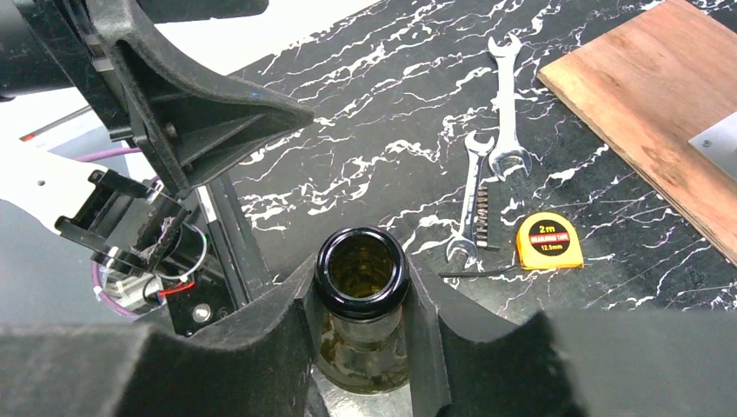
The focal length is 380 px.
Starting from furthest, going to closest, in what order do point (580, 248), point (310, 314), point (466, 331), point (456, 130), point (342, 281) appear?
point (456, 130), point (580, 248), point (342, 281), point (310, 314), point (466, 331)

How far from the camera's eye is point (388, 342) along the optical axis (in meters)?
0.152

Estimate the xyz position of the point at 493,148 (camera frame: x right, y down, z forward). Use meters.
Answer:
(0.147, -0.075, 0.446)

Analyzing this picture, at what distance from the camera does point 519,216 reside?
0.411 metres

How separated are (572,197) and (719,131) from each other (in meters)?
0.171

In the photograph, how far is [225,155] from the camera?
7.86 inches

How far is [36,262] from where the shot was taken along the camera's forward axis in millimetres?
469

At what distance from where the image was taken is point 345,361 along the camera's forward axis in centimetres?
16.0

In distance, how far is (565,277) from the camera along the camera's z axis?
1.242 feet

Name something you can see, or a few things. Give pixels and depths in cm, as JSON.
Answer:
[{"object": "upright brown wine bottle", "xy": [363, 360], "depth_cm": 15.9}, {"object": "tape measure", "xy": [549, 241], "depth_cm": 37.5}]

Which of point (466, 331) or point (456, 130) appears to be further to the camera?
point (456, 130)

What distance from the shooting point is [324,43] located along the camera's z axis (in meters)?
0.558

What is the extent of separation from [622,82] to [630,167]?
0.111 m

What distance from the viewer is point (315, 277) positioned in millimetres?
119

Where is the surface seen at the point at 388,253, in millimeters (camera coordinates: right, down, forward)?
(6, 14, 129)

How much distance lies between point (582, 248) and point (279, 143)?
377mm

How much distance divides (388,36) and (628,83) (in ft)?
1.040

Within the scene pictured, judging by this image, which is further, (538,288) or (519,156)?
(519,156)
